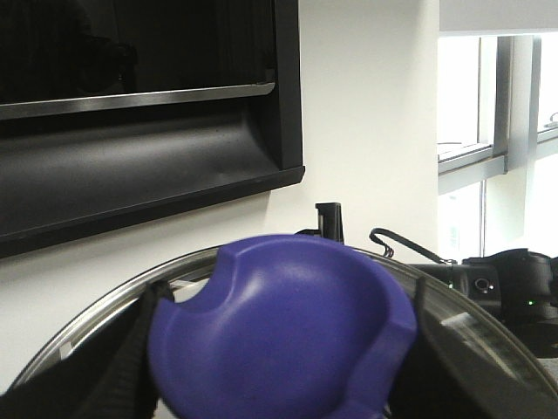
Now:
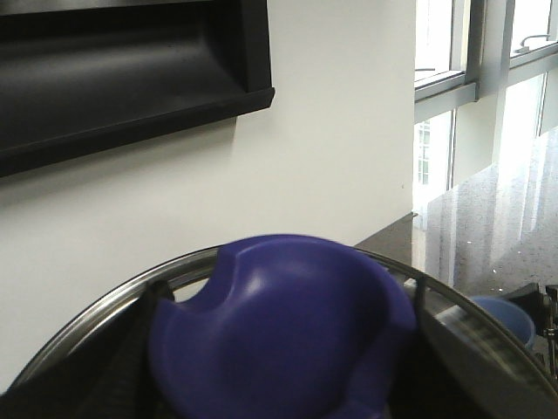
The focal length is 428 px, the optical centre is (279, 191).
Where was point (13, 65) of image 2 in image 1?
[91, 148]
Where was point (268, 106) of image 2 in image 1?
[299, 181]
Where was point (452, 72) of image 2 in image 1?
[480, 146]
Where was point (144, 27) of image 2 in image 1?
[197, 116]
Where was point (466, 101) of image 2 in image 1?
[494, 173]
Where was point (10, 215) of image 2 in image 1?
[72, 272]
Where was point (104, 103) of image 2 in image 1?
[160, 179]
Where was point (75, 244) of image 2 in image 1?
hidden
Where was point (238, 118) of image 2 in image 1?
[272, 191]
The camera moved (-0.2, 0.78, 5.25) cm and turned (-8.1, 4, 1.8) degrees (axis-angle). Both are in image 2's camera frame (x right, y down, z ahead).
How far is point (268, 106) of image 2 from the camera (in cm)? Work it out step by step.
Match in image 1: (299, 181)
Lens distortion: small
Corrected for the turn = (299, 181) rotated by (8.1, -4, -1.8) degrees = (268, 120)
Parallax in y = 120 - 106 = 14 px
Pixels from centre = 120 - 191 = -71 px
Depth = (focal length * move down - pixels from centre * move ahead) / parallax = (428 * 0.78 - (-71) * 5.25) / 14 = (333.84 - (-372.75)) / 14 = 706.59 / 14 = 50.5 cm
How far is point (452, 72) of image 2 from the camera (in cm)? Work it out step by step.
Match in image 1: (480, 146)
Lens distortion: small
Corrected for the turn = (480, 146) rotated by (8.1, -4, -1.8) degrees = (447, 80)
Parallax in y = 80 - 72 = 8 px, too small to triangulate
Depth by eye ~ 154.0 cm
